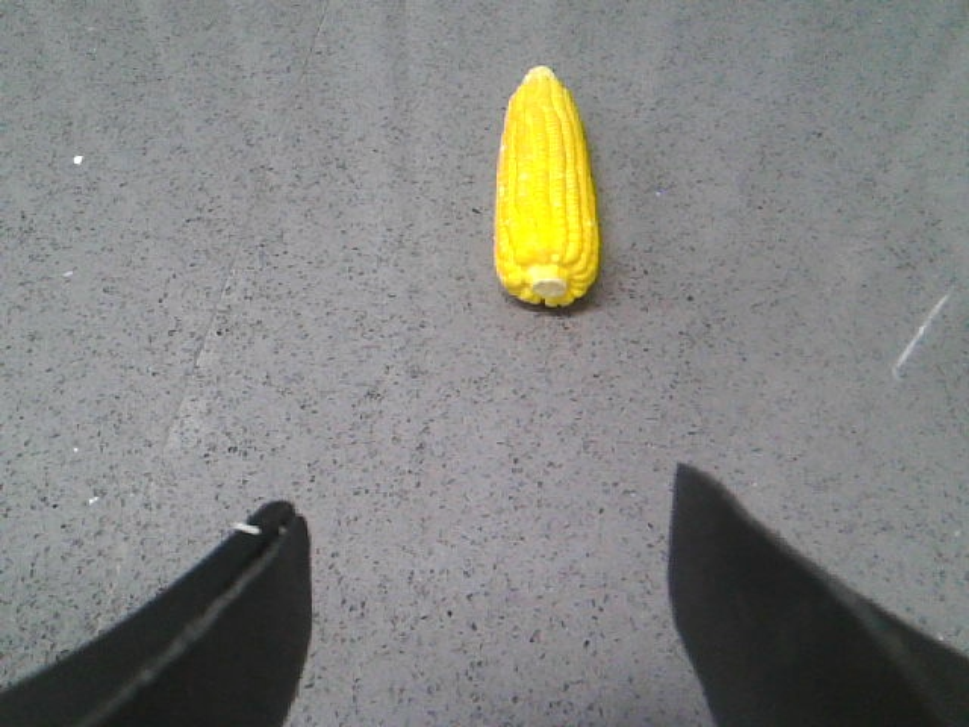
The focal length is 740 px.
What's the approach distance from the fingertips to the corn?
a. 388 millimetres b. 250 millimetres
b
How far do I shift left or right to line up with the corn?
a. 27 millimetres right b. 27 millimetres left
a
